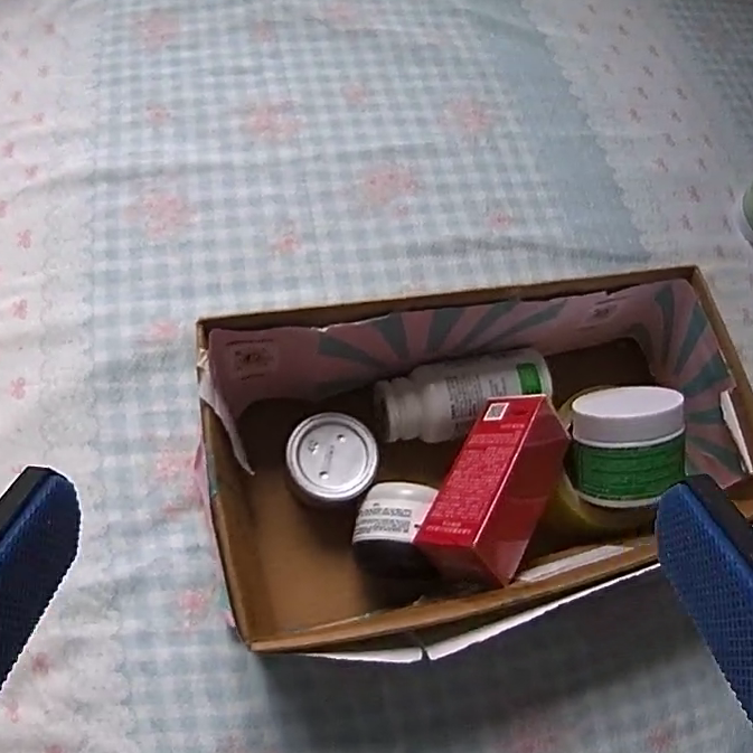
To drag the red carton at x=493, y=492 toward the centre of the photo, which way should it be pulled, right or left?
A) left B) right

A) left

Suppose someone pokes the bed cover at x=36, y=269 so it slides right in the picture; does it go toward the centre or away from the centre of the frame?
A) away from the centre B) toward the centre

B) toward the centre

